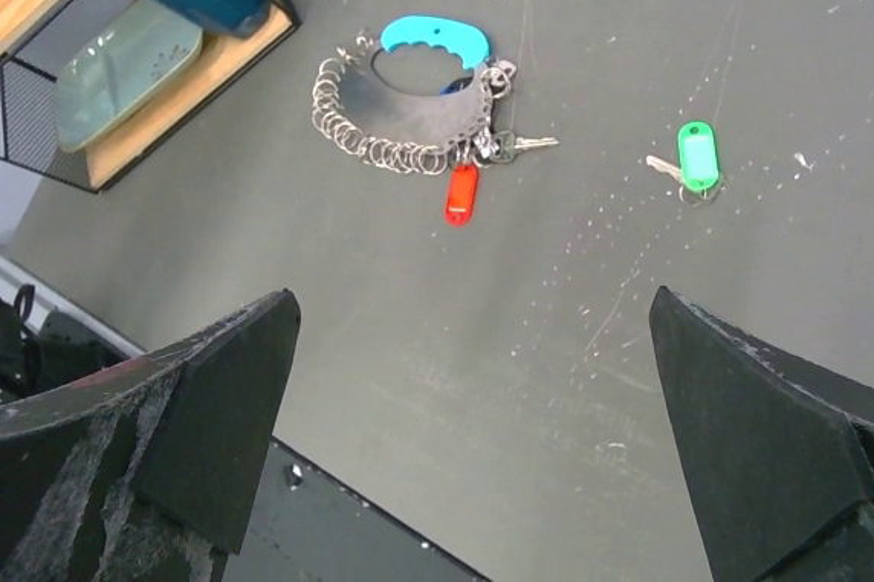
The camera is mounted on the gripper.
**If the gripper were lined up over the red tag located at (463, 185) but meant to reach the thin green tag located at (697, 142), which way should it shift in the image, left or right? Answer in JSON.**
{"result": "right"}

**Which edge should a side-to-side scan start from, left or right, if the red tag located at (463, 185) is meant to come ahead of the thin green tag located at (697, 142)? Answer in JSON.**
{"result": "left"}

